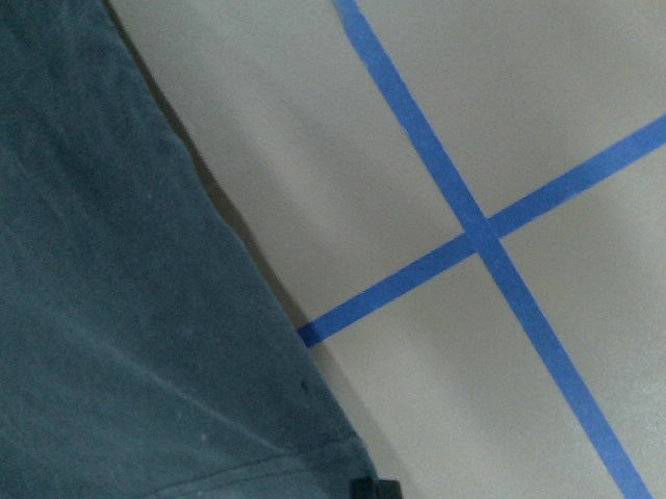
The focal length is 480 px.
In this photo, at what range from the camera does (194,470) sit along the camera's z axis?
0.699 ft

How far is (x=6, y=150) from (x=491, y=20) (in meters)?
0.21

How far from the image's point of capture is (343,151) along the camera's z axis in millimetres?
204

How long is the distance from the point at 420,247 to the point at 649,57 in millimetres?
113

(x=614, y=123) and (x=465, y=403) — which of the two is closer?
(x=614, y=123)

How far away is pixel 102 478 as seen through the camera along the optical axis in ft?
0.73

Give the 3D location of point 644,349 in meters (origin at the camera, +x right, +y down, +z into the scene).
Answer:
(0.127, 0.042, 0.196)

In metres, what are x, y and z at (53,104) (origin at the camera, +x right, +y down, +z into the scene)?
(-0.119, -0.061, 0.204)

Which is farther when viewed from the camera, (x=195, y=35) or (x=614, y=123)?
(x=195, y=35)

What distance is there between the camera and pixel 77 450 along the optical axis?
0.22 m

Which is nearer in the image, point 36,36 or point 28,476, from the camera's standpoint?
point 36,36

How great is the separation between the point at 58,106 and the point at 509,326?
212 millimetres

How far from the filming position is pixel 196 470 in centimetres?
21.3

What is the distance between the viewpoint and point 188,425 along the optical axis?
208 millimetres

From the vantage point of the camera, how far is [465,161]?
19.7 cm

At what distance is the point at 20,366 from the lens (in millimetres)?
217

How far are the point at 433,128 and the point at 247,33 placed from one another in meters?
0.09

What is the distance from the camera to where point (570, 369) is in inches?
7.91

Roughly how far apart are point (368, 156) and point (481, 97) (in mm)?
51

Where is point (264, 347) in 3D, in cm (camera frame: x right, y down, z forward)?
(-2.9, 4.2, 20.1)

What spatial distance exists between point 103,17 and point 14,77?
4.6 cm
